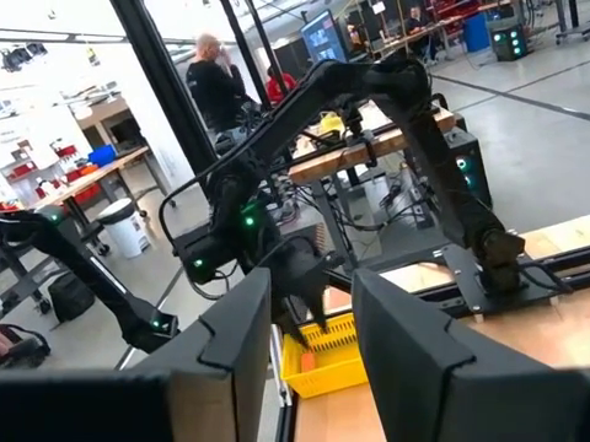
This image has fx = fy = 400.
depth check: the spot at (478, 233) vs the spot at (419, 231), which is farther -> the spot at (419, 231)
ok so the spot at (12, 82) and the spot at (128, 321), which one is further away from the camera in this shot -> the spot at (12, 82)
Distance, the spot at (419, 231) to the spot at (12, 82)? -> 510.0 cm
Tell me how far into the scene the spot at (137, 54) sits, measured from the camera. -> 53.5 cm
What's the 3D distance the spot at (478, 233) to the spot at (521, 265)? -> 13.1 cm
